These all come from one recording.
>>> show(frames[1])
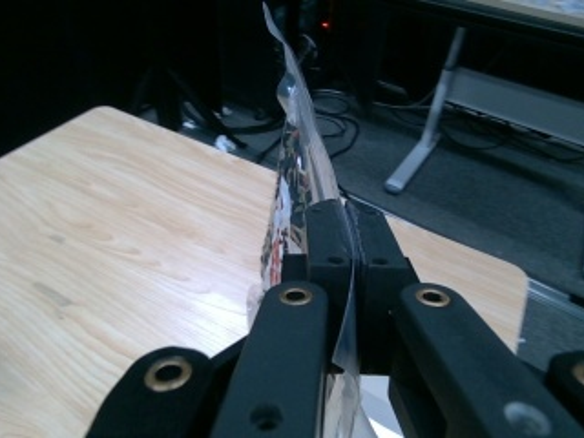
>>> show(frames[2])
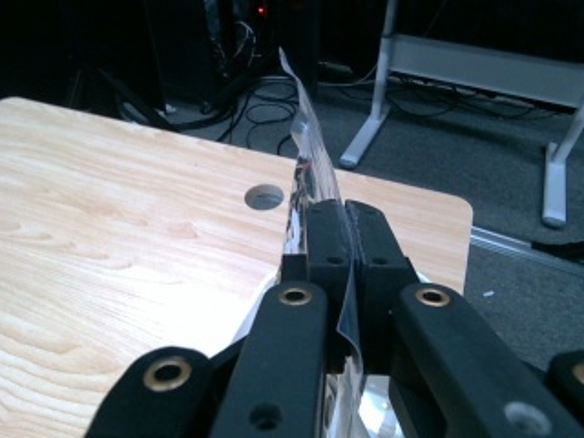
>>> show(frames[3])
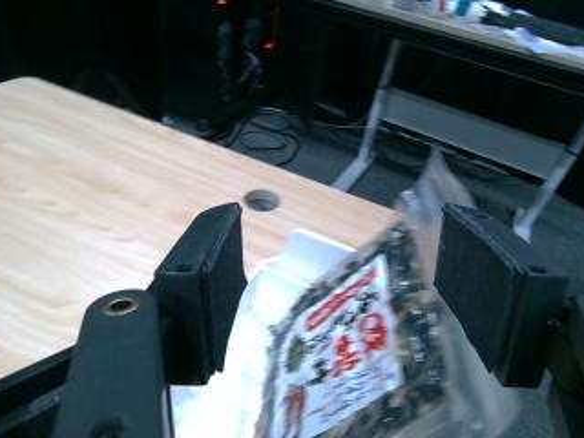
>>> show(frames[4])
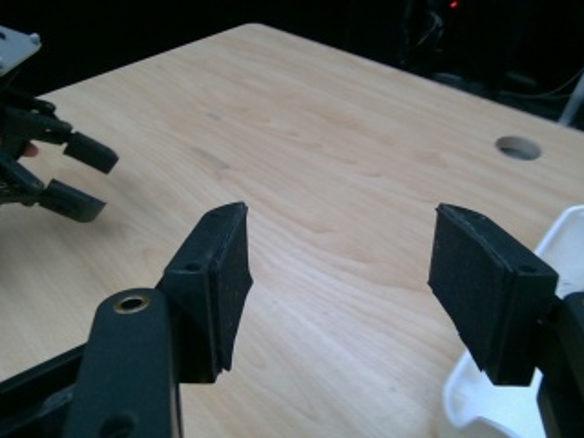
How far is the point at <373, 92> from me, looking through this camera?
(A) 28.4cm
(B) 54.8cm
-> B
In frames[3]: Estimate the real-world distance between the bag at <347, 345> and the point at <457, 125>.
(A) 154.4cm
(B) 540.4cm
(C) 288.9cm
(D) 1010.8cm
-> A
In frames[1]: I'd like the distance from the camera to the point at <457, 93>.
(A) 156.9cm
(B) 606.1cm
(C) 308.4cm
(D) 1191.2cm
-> A
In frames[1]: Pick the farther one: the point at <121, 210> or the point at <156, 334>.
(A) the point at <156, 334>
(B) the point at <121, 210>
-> B
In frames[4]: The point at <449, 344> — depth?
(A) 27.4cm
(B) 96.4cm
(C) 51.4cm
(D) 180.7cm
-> A
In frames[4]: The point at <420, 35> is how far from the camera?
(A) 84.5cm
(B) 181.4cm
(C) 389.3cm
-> B
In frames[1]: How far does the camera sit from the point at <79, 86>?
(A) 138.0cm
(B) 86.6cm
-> A
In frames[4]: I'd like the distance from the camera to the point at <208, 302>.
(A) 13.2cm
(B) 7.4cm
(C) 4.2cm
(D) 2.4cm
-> B
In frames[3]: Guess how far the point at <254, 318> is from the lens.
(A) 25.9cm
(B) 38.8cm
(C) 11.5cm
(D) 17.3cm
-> B
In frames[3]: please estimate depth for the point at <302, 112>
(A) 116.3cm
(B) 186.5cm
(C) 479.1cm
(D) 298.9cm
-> B
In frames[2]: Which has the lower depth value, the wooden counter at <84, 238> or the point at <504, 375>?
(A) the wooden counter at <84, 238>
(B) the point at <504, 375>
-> B
